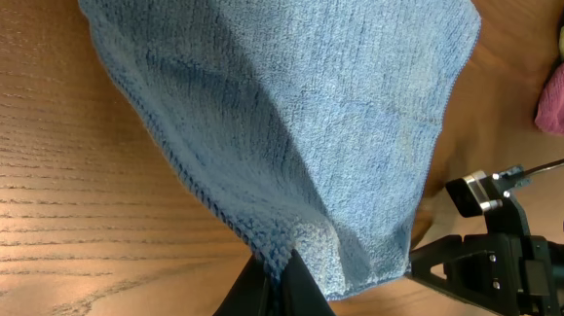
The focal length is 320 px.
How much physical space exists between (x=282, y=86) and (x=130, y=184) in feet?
0.361

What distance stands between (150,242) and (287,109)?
120 millimetres

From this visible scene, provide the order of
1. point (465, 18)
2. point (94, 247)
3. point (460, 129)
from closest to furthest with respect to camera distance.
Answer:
1. point (94, 247)
2. point (465, 18)
3. point (460, 129)

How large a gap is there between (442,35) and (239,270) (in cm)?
26.7

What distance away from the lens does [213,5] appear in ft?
0.565

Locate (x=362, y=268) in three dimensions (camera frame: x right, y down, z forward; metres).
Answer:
(0.070, 0.096, 0.277)

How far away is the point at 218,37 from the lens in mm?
177

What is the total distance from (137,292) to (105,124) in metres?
0.103

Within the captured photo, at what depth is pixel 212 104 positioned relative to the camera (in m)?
0.183

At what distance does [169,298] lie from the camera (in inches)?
7.96

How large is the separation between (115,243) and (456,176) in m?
0.352

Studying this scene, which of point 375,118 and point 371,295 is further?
point 371,295

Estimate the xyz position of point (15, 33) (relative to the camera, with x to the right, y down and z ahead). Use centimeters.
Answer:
(-11.7, -5.4, 13.3)

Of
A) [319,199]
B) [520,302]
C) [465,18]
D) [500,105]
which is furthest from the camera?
[500,105]

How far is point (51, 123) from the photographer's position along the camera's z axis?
14.7 cm

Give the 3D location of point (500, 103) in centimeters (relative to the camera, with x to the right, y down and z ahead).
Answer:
(26.6, -6.7, 38.9)

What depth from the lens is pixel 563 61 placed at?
0.446 meters

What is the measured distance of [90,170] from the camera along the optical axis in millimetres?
161

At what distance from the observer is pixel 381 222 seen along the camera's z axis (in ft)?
0.944

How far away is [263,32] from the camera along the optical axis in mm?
191

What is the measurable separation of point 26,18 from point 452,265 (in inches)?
13.36

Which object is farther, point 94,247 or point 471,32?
point 471,32
